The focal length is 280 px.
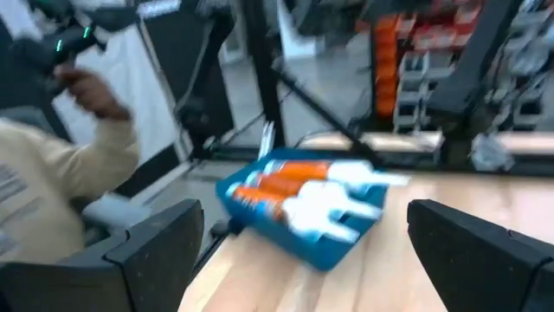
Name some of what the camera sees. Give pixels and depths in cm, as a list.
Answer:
- sleeve (97, 163): 50.8 cm

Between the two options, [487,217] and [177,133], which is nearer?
[487,217]

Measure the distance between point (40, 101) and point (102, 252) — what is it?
204.1 centimetres

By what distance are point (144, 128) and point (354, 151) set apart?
212.9 cm

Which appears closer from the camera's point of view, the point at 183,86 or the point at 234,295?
the point at 234,295

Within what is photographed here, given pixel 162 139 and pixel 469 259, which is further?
pixel 162 139

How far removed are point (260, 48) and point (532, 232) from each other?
51.0 centimetres

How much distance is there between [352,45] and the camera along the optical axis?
8.020ft

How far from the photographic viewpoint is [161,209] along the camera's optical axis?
6.949 feet

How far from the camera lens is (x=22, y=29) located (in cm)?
149.9

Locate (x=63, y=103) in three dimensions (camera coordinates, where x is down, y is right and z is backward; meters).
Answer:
(-0.329, -1.340, -1.706)

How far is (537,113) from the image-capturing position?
1.72 metres

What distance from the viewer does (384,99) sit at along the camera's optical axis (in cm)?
233.0

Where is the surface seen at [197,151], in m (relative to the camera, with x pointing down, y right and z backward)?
(-0.014, -0.214, -0.735)

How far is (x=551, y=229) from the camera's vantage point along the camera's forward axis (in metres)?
0.37

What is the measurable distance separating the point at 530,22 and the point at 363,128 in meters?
1.29

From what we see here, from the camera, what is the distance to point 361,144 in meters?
0.55

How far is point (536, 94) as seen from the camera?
163.7cm
